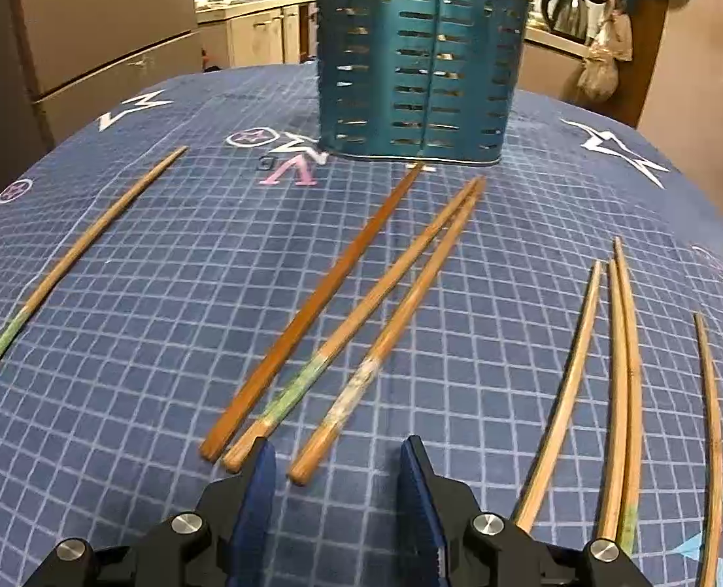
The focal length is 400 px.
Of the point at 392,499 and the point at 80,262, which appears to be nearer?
the point at 392,499

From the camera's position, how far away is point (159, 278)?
182 mm

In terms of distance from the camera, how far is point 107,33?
21.36 inches

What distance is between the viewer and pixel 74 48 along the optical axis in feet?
1.579

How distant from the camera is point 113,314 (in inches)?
6.43

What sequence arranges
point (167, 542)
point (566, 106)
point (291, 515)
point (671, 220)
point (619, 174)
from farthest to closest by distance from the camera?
point (566, 106) > point (619, 174) > point (671, 220) > point (291, 515) > point (167, 542)

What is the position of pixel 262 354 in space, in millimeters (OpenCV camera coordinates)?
(-38, 23, 152)

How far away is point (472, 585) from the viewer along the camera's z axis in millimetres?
59

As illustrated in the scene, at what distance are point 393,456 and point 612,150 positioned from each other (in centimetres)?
43.6

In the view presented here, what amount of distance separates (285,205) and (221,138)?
13.5 cm

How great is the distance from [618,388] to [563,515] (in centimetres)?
6.3

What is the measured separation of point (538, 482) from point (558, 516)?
0.051 feet

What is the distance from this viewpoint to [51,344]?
0.488 ft

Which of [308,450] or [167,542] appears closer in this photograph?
[167,542]

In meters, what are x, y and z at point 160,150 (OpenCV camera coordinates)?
(-0.168, -0.128, 0.300)

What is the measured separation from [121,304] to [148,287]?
0.62 inches

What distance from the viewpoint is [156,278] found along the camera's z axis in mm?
181

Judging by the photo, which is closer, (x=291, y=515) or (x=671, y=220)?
(x=291, y=515)

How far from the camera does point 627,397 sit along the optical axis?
0.141 m

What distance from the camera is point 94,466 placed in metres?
0.110

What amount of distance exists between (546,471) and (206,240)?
0.629 feet

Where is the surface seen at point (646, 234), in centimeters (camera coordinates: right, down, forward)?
(21.4, -5.1, 24.5)

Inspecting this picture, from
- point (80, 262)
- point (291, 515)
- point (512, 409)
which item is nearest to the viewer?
point (291, 515)
